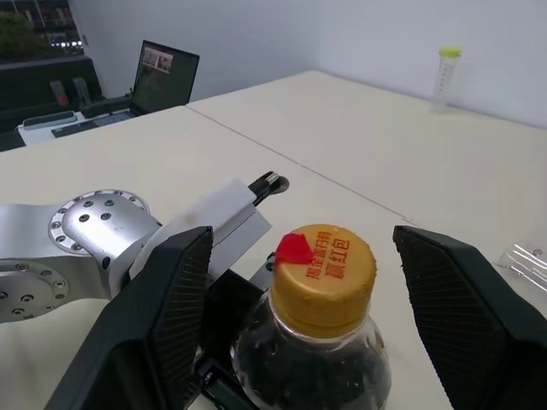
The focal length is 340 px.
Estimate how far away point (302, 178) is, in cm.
43.3
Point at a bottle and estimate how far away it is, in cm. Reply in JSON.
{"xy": [308, 350], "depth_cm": 10.0}
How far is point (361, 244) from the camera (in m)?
0.10
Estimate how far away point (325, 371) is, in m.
0.10
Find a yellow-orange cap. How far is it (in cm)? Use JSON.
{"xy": [320, 296], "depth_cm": 8.2}
